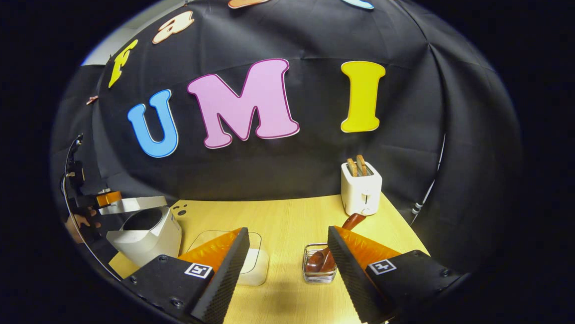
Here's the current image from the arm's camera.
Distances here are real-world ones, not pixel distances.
Operator: If I drew a straight line from the point at (258, 275) to the point at (313, 171), how long would it be?
Robot: 47.7 cm
Operator: Could you tell me how far apart the point at (202, 261) and the point at (211, 127) really are?
Robot: 53.8 cm
Operator: ok so the point at (202, 261) and the point at (258, 275), which one is further away from the camera in this shot
Robot: the point at (258, 275)
Operator: Distance, the point at (220, 99) to the point at (193, 229)?
Robot: 60.7 cm
Operator: How far is the point at (220, 99) from where the picture was taken?
Robot: 46.8 cm
Operator: Is the point at (211, 127) or is the point at (313, 171) the farther one from the camera?
Robot: the point at (313, 171)
